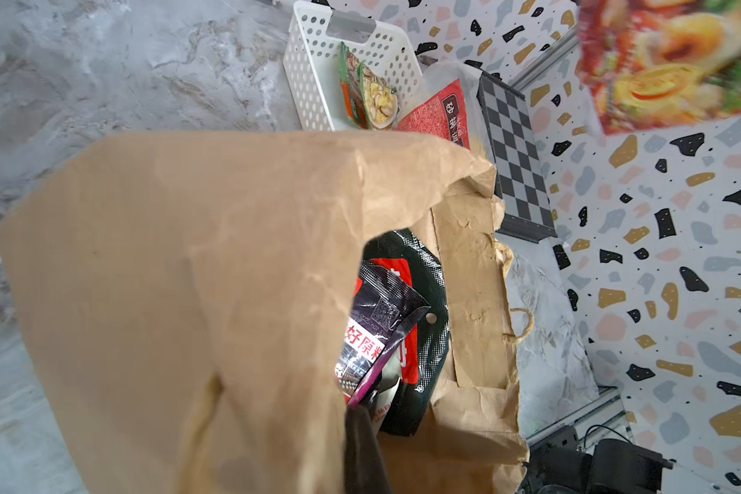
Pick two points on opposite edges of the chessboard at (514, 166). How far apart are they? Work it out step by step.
True size ≈ 37.0 cm
Endpoints: (496, 78), (529, 240)
Size in pixels = sqrt((529 - 496)^2 + (240 - 78)^2) = 165 px
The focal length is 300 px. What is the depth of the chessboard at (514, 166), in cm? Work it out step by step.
Depth = focal length * true size / size in pixels = 300 * 37.0 / 165 = 67.3 cm
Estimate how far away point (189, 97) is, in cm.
37.7
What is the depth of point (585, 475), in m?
0.418
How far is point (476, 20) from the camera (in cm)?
65.1
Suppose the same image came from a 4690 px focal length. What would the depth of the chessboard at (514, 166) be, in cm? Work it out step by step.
Depth = focal length * true size / size in pixels = 4690 * 37.0 / 165 = 1051.7 cm
